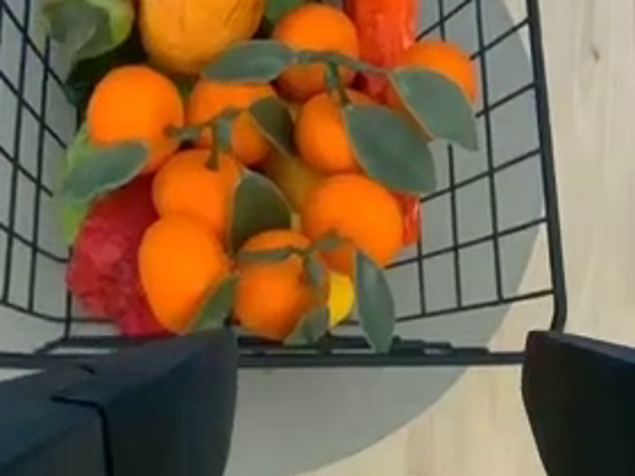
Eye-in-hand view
Out of the point at (78, 23) and the point at (87, 89), which is closer in?
point at (78, 23)
please estimate depth for the point at (377, 236)
(in mm)
302
Where along the depth axis is the point at (112, 404), counting from the camera? (in mm)
66
Need depth of the point at (62, 413) from the camera. (in mm)
61
Does the point at (80, 241) or the point at (608, 248) sit farther from the camera?
point at (608, 248)
Let me check the distance from the point at (608, 248) to the point at (112, 404). (in mm)
418
what is distance between the point at (80, 241) and the point at (78, 23)
(in mm)
87
